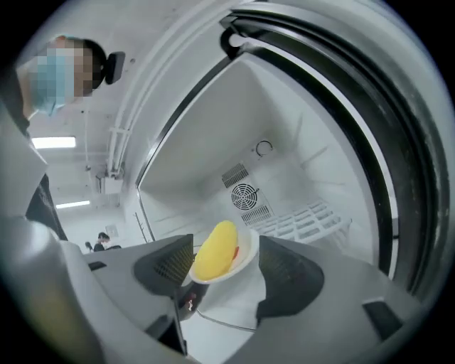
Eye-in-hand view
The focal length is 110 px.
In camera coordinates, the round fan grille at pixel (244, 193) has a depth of 31.3 cm.
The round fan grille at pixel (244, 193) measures 7.6 cm across.
